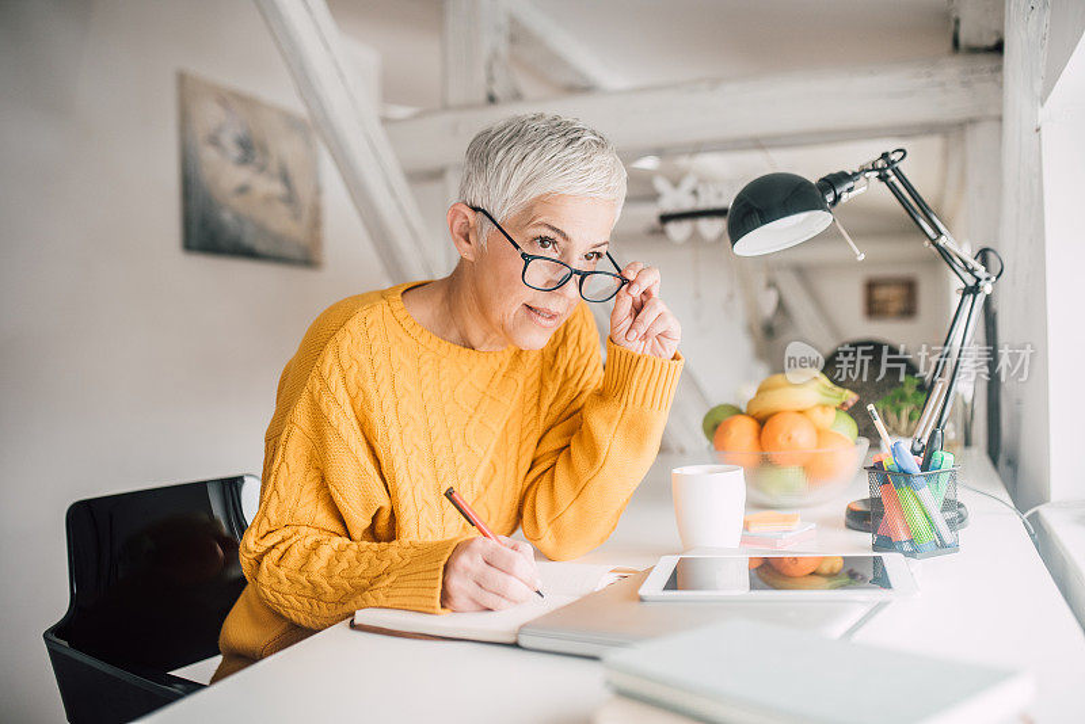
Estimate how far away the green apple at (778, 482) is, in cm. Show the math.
Opposite edges: (755, 479), (807, 483)
Actual size ≈ 8.9 cm
Size in pixels = √((807 − 755)² + (483 − 479)²) = 52 px
Focal length ≈ 810 px
Depth = focal length × actual size / size in pixels = 810 × 8.9 / 52 = 138.6 cm
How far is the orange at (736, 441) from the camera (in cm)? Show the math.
Opposite edges: (744, 414), (744, 468)
Actual size ≈ 9.4 cm
Size in pixels = 468 − 414 = 54 px
Depth = focal length × actual size / size in pixels = 810 × 9.4 / 54 = 141.0 cm
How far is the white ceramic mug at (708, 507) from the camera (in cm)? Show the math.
Opposite edges: (708, 464), (708, 549)
Actual size ≈ 11.4 cm
Size in pixels = 549 − 464 = 85 px
Depth = focal length × actual size / size in pixels = 810 × 11.4 / 85 = 108.6 cm
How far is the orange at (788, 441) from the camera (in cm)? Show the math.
Opposite edges: (760, 438), (817, 438)
Actual size ≈ 9.6 cm
Size in pixels = 817 − 760 = 57 px
Depth = focal length × actual size / size in pixels = 810 × 9.6 / 57 = 136.4 cm
